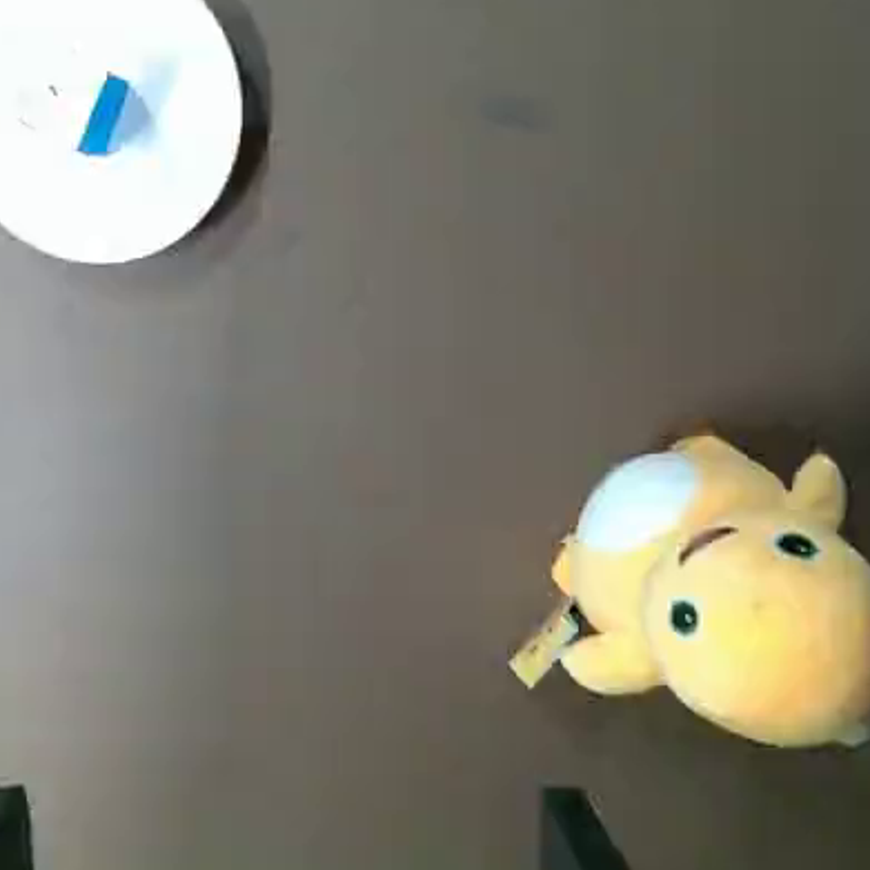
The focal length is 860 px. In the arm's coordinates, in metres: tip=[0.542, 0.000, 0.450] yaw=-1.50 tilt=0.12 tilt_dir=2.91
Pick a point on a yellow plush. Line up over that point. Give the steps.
Yellow plush: at (717, 584)
Spot straight below the gripper: (353, 424)
Offset right in the picture ≈ 0.174 m
Offset up in the picture ≈ -0.046 m
Picture right, in the arm's axes = (cos(yaw), sin(yaw)) = (cos(-1.50), sin(-1.50)) = (0.071, -0.997)
Picture up, in the arm's axes = (-sin(yaw), cos(yaw)) = (0.997, 0.071)
Move = offset right × picture right + offset up × picture up = 0.174 × (0.071, -0.997) + (-0.046) × (0.997, 0.071) = (-0.034, -0.177) m
New position = tip + move = (0.542, 0.000) + (-0.034, -0.177) = (0.508, -0.177) m
Distance to move = √((-0.034)² + (-0.177)²) = 0.180 m
Lined up already (within 0.02 m)? 0.180 ≥ 0.02, so no
